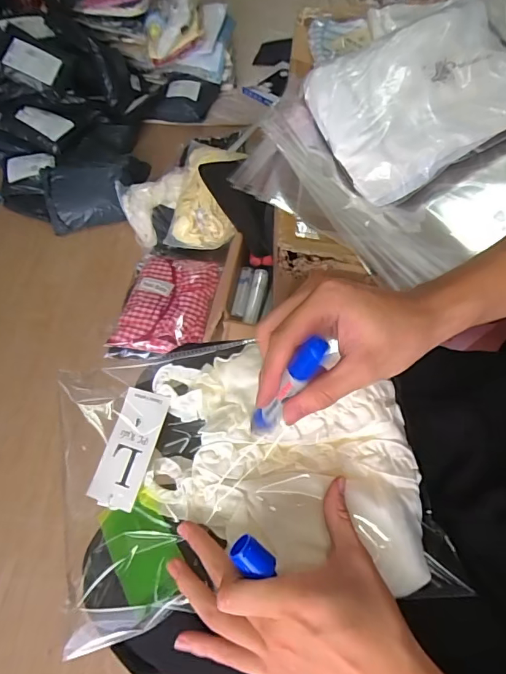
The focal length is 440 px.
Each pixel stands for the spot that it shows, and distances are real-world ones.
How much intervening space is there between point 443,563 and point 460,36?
2.154 feet

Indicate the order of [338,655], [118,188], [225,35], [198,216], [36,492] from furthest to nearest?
[225,35]
[118,188]
[198,216]
[36,492]
[338,655]

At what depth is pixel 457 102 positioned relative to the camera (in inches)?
22.92

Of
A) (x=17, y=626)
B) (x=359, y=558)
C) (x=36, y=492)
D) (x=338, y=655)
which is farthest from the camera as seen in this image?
(x=36, y=492)

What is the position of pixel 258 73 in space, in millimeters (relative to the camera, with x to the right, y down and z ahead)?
(21, -1075, 1748)

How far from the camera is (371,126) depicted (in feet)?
1.952

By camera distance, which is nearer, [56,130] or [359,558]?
[359,558]

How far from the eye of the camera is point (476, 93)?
581mm

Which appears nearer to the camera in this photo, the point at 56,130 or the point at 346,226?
the point at 346,226

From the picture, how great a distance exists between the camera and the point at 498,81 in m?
0.573

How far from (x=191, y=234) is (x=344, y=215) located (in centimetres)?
64.1

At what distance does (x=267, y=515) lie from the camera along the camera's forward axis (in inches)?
13.43

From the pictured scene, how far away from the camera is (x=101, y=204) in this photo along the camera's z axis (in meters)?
1.286

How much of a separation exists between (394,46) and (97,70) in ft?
3.895

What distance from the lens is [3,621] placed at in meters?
0.822

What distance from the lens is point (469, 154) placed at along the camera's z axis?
573 mm

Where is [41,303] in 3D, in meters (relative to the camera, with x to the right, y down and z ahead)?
(-0.568, -0.090, 1.162)

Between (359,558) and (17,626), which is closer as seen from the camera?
(359,558)

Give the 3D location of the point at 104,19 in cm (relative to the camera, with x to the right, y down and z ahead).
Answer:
(-52.8, -113.1, 151.1)

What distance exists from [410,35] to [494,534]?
0.646 metres

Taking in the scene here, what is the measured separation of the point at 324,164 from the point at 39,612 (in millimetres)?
930

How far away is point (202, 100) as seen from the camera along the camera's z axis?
5.295 feet

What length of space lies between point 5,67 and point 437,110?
1.339m
